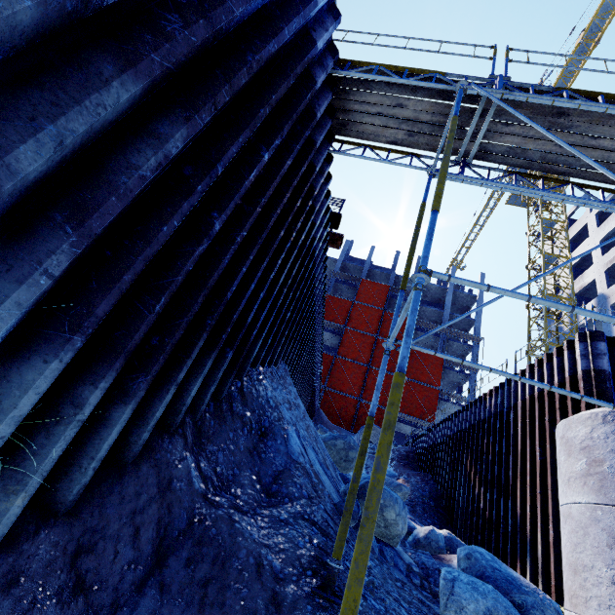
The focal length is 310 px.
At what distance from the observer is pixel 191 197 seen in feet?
9.32

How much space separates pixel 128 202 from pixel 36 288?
82 cm

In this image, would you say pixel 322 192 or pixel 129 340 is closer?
pixel 129 340

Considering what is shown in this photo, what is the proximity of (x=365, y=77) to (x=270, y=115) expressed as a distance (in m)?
2.35

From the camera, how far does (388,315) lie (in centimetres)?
3902

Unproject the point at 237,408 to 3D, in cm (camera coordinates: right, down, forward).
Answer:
(-113, 164, 504)

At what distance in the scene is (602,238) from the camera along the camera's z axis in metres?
30.7

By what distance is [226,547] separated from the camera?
2996mm

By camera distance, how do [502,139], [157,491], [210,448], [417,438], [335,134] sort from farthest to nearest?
[417,438]
[335,134]
[502,139]
[210,448]
[157,491]

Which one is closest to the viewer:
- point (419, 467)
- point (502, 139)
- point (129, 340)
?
point (129, 340)

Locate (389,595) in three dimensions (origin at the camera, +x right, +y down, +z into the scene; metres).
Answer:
(0.95, 3.36, 3.62)

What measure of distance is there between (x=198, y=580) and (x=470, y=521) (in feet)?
43.9

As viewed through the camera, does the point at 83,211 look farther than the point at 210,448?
No

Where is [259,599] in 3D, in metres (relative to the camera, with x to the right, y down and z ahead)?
(-0.40, 2.47, 2.62)

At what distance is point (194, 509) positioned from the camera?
10.5ft

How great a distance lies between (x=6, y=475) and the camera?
202 centimetres

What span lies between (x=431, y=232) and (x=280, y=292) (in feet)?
12.2

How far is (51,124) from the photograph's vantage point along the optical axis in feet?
5.31

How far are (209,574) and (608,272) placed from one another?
1583 inches

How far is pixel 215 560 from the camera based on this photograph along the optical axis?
2848mm

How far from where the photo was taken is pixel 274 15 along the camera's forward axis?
3.47 metres

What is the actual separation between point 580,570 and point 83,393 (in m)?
7.24

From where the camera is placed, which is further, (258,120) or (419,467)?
(419,467)
